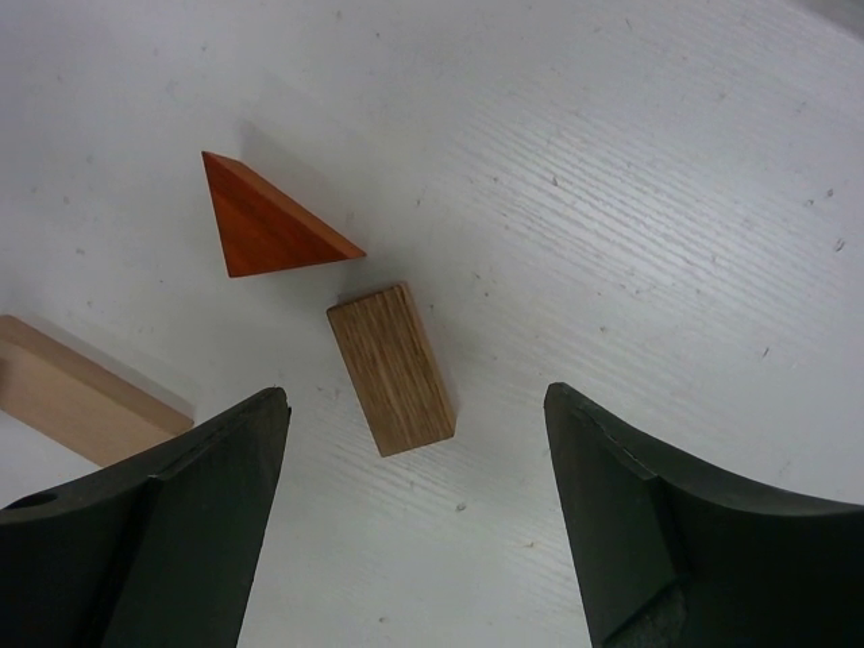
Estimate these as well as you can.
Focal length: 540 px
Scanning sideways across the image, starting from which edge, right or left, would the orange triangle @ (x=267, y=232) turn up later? right
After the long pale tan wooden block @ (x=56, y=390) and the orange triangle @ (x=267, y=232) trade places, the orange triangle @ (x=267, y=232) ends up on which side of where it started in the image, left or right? left
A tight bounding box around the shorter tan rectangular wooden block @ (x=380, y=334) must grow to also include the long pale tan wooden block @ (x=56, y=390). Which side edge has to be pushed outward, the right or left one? left
